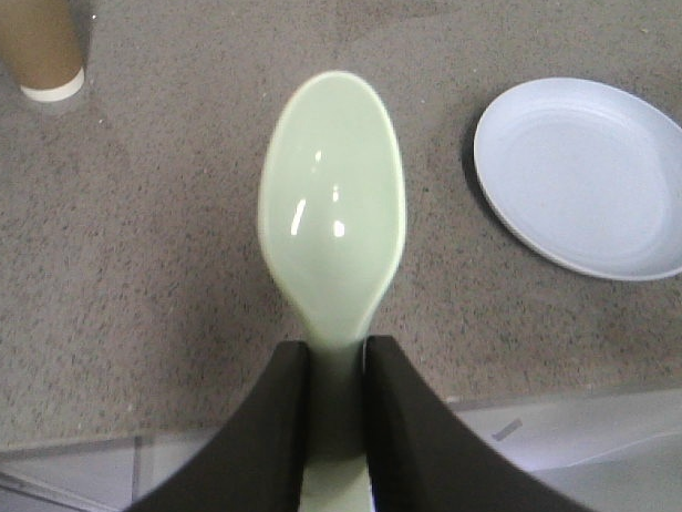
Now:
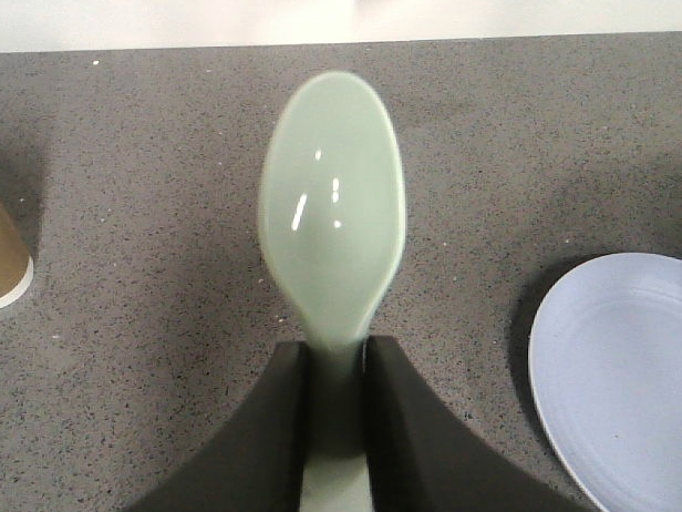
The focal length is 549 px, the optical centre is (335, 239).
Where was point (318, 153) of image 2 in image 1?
moved
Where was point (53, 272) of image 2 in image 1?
[99, 79]
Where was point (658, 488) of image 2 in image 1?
[570, 237]
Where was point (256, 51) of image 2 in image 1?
out of view
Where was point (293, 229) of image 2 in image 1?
moved
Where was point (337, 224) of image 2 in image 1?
moved
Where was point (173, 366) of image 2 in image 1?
[193, 145]
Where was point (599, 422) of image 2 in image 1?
[527, 193]
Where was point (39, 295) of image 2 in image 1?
[88, 94]
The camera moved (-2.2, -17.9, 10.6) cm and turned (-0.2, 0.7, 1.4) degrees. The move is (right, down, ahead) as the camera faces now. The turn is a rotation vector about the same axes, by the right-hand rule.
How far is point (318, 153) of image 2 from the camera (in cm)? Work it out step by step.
In image 1: it moved, so can't triangulate
Estimated depth ≈ 12.1 cm
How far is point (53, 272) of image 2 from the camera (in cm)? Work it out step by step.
In image 1: (99, 79)
Lens distortion: small
Without the rotation = (99, 79) rotated by (0.2, -0.7, -1.4) degrees = (87, 82)
Disparity in y = 82 - 272 = -190 px
Pixels from centre = 82 - 239 = -157 px
Depth = (focal length × move down - pixels from centre × move ahead) / disparity = (549 × (-17.9) - (-157) × 10.6) / (-190) = (-9827.1 - (-1664.2)) / (-190) = -8162.9 / (-190) = 43.0 cm
